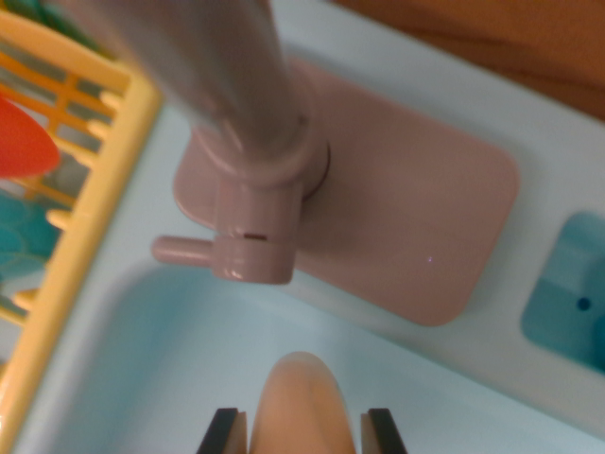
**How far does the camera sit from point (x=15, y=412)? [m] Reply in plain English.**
Point (x=15, y=412) sits about 0.166 meters away.

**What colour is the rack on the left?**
The rack is yellow.

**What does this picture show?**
It shows a close view from above of a toy-like sink with a faucet, next to a slatted rack, with part of a gripper at the bottom edge.

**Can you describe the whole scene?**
A dusty pink faucet stands on a matching base plate at the edge of a pale blue basin. A yellow rack holding something red is on the left, and a teal recessed area is on the right. A brown surface shows in the top right corner, and two dark gripper fingers with a rounded tan object between them come in from the bottom.

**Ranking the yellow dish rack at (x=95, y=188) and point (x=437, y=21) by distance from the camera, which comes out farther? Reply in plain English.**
It would be point (x=437, y=21).

